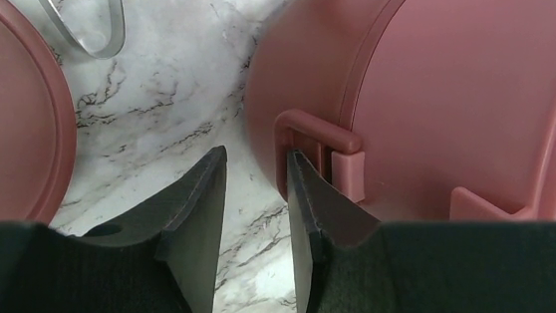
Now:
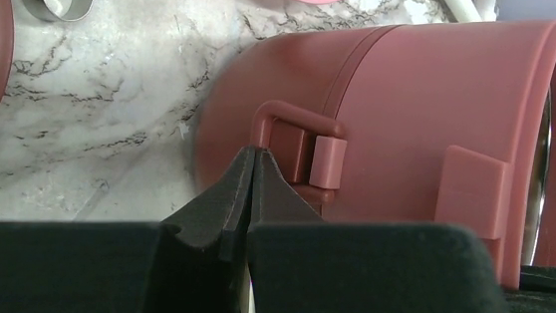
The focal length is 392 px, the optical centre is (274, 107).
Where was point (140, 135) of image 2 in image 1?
[206, 125]
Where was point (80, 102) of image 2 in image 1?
[145, 113]
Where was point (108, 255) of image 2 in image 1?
on the gripper
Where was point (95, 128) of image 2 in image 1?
[164, 130]
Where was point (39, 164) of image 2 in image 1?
[127, 172]
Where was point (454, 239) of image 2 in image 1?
on the gripper
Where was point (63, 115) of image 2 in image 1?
[134, 128]
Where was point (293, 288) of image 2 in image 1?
on the gripper
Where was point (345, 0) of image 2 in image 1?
out of view
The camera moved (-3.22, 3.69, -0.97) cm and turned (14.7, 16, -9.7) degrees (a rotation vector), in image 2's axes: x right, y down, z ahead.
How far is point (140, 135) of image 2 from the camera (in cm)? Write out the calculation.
In image 1: (206, 125)
Lens distortion: small
Without the rotation = (206, 125) rotated by (-14.7, -16, 9.7) degrees = (66, 213)
Shift in y = 213 - 135 = 78 px
Pixels from centre = 213 - 107 = 106 px
Depth = (focal length × move down - pixels from centre × move ahead) / shift = (392 × 3.69 - 106 × (-0.97)) / 78 = (1446.48 - (-102.82)) / 78 = 1549.3 / 78 = 19.9 cm
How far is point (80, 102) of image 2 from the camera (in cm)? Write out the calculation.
In image 1: (145, 113)
Lens distortion: small
Without the rotation = (145, 113) rotated by (-14.7, -16, 9.7) degrees = (-8, 188)
Shift in x = -8 - 80 = -88 px
Pixels from centre = -8 - 274 = -282 px
Depth = (focal length × move right - pixels from centre × move ahead) / shift = (392 × (-3.22) - (-282) × (-0.97)) / (-88) = (-1262.24 - 273.54) / (-88) = -1535.78 / (-88) = 17.5 cm
